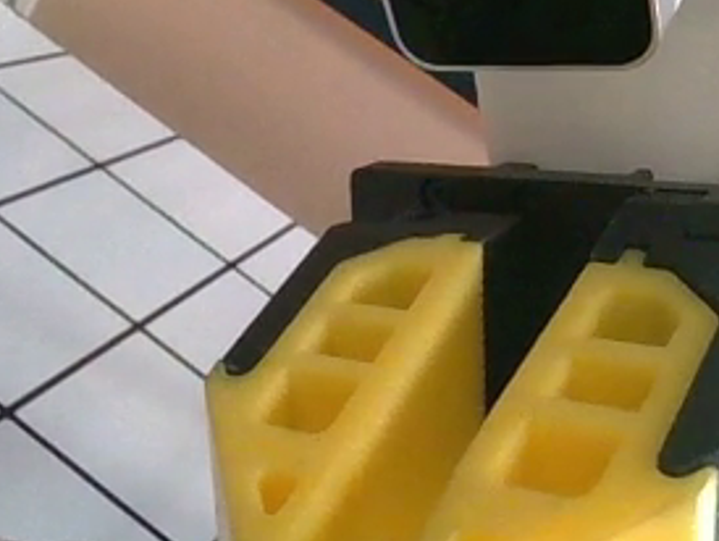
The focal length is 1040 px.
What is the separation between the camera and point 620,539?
100 millimetres

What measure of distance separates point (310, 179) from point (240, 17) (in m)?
0.13

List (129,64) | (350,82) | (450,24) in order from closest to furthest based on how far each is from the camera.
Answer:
1. (450,24)
2. (350,82)
3. (129,64)

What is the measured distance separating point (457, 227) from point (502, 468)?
53 millimetres

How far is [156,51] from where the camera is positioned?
2.573 ft

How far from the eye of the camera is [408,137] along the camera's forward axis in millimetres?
737

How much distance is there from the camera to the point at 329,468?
0.12 meters

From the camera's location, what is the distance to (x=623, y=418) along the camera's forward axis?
4.40 inches

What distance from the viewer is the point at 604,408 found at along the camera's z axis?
115mm

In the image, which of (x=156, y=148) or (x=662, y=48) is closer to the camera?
(x=662, y=48)

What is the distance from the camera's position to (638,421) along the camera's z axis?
11.1 centimetres

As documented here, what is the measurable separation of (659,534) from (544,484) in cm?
1.6

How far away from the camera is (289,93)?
0.76 metres

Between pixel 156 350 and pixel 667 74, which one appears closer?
pixel 667 74

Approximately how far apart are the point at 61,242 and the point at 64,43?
12.83 inches

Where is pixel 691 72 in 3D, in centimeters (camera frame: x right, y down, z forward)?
(5.0, -3.0, 15.5)

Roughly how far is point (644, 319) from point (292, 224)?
1.845ft

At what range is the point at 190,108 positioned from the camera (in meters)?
0.79

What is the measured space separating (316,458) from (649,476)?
36 mm

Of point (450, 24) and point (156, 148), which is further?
point (156, 148)

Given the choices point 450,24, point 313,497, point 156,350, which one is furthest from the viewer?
point 156,350

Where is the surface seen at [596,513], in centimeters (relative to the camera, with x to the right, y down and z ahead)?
(2.3, 2.4, 10.2)

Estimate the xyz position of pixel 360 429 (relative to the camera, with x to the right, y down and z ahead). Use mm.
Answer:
(0, 18, 120)
